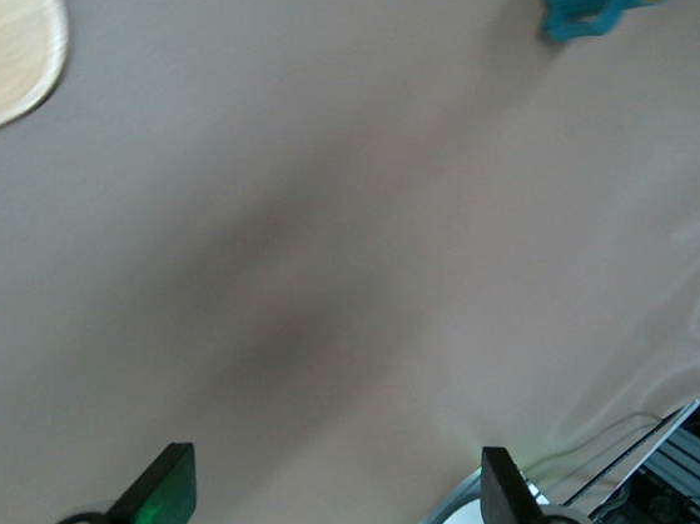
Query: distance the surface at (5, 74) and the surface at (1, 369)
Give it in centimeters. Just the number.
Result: 21.8
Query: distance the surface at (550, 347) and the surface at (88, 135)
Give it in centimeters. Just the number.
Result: 52.5
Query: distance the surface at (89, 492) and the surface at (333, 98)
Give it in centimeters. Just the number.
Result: 40.6
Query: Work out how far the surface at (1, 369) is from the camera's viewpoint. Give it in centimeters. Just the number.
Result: 38.2
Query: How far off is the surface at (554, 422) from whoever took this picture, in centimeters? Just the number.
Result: 62.0
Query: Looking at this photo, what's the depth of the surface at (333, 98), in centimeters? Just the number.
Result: 41.1
